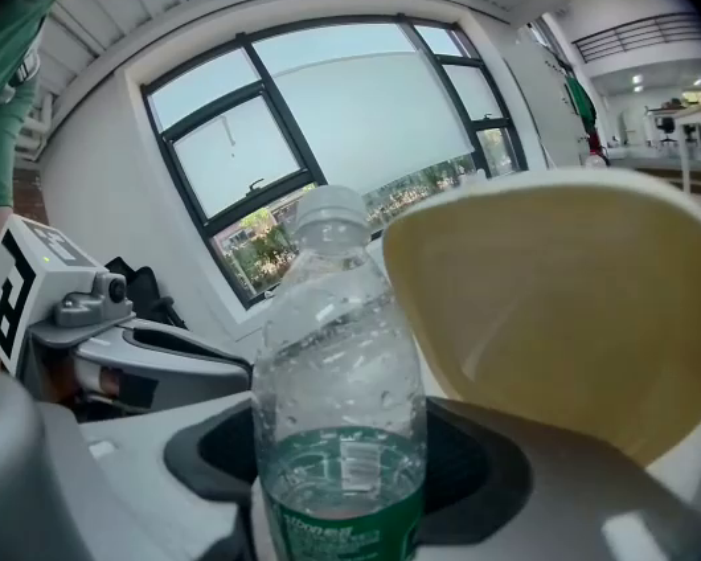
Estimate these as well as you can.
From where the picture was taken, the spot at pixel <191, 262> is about 99.9 cm away.
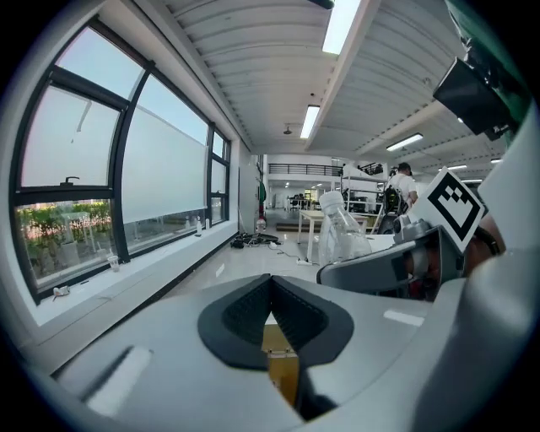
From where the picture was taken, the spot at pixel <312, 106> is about 160.8 cm away.
